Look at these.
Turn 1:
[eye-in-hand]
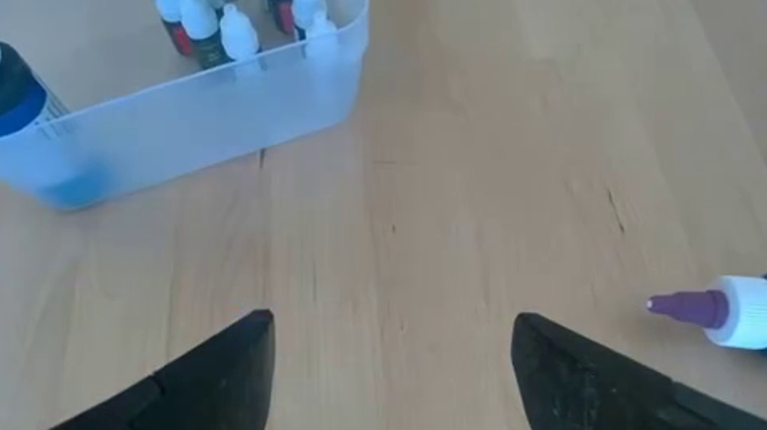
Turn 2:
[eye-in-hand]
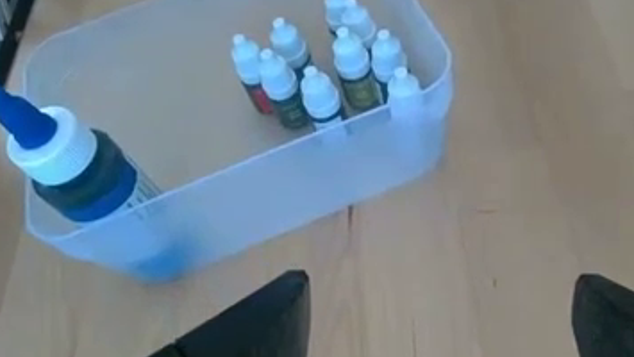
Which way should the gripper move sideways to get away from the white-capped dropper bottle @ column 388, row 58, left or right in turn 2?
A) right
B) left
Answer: A
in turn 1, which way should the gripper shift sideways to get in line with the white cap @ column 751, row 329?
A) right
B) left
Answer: A
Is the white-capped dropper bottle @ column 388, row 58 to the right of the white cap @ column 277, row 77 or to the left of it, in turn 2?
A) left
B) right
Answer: B
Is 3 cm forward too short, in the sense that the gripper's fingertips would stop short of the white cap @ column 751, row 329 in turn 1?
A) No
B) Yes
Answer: B
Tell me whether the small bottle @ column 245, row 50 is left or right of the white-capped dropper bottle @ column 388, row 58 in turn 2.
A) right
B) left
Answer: B
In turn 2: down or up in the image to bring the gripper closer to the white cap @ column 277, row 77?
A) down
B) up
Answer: B
